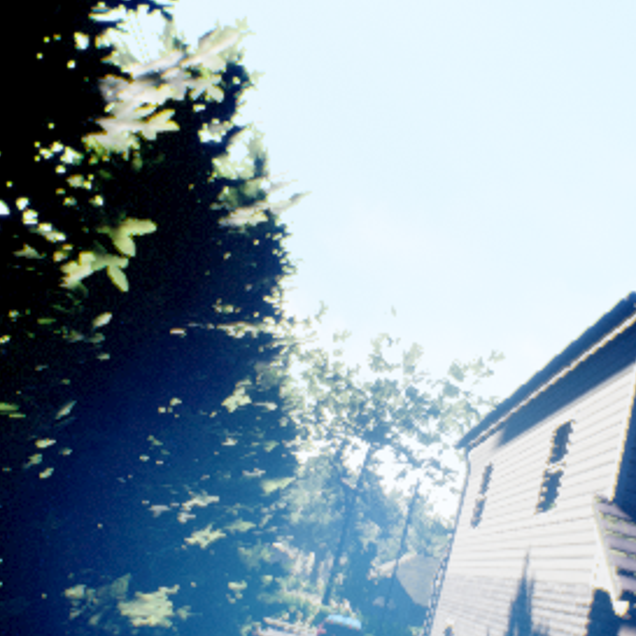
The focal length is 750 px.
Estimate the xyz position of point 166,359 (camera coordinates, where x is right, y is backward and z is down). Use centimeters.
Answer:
(-190, -1003, 64)

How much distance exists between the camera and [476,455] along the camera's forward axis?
17.6 meters

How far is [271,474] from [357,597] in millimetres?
25277

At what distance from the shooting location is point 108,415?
9.83 meters

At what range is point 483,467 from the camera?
1623 cm

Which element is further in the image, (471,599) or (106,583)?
(471,599)

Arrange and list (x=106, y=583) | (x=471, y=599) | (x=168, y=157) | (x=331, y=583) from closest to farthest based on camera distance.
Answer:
1. (x=106, y=583)
2. (x=168, y=157)
3. (x=471, y=599)
4. (x=331, y=583)

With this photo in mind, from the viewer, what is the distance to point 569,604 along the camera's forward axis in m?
8.23

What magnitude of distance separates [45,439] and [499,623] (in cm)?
833

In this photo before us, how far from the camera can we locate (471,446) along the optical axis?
59.2 ft

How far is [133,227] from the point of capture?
5.91m

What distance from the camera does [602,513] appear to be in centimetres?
772

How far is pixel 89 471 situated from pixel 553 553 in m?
6.26

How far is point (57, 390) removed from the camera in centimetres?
990

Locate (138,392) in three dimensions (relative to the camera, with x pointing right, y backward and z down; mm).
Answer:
(-2213, -9777, 1037)

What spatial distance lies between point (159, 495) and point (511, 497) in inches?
252

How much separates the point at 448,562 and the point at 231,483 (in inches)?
216

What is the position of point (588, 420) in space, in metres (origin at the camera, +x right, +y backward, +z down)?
(3.74, -9.80, 1.44)

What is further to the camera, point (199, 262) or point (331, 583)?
point (331, 583)

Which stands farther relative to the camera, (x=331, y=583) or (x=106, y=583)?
(x=331, y=583)

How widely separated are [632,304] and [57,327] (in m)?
6.11

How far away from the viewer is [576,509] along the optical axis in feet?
29.8

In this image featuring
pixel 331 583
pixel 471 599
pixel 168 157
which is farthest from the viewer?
pixel 331 583
